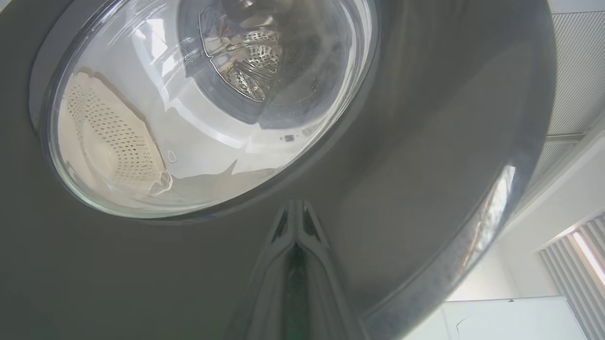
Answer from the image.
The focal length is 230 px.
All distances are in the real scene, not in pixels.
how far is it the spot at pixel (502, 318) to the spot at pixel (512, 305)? About 7.4 centimetres
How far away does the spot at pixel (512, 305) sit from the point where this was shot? About 95.9 centimetres
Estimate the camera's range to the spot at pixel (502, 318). About 94.0 centimetres
